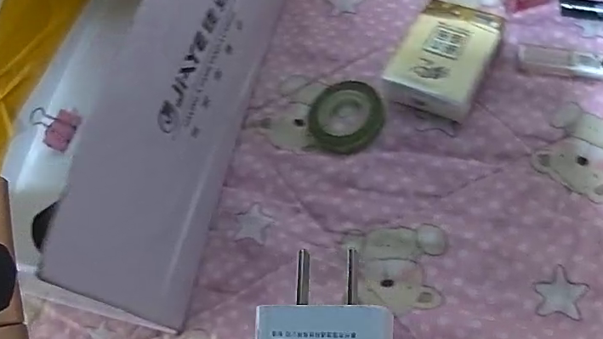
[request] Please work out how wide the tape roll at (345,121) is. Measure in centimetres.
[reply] 5.1 centimetres.
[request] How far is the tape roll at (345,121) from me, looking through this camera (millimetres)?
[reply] 325 millimetres.
